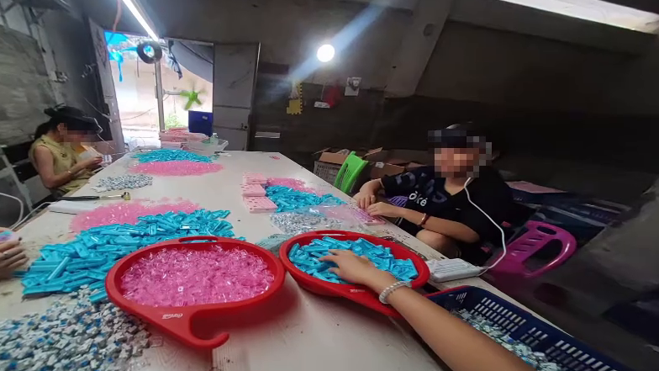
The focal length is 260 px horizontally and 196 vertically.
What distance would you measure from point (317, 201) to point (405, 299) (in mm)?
805

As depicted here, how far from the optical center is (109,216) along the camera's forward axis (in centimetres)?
68.9

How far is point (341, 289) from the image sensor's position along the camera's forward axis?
49.3cm

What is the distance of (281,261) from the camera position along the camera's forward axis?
1.785 ft

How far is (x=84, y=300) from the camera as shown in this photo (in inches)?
14.50

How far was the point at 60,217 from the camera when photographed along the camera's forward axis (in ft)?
2.25

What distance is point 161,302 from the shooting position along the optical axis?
36.4 cm

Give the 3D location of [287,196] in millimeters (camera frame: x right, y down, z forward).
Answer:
(-183, 64, 1163)

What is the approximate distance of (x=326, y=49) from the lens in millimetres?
3654

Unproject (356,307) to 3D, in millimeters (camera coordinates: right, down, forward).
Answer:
(61, 354, 571)

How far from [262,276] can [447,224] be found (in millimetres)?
735

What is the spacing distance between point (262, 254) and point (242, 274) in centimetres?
7.7

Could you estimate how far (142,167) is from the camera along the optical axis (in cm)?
135.7

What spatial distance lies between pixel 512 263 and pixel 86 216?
228.1 cm

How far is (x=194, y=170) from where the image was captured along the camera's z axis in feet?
4.76

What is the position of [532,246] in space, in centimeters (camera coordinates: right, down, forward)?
(128.4, 55.4, 207.9)

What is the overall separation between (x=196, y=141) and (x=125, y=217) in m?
1.64
